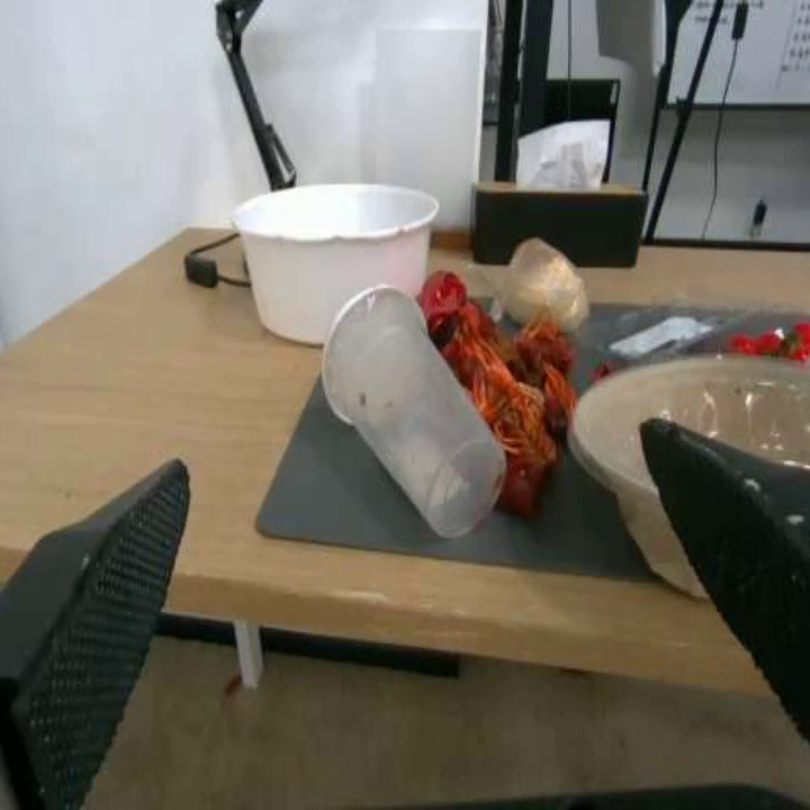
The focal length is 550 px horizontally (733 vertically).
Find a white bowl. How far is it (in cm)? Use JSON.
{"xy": [322, 243], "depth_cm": 49.8}
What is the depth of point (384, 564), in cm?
32.1
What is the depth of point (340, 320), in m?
0.388
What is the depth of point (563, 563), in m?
0.319
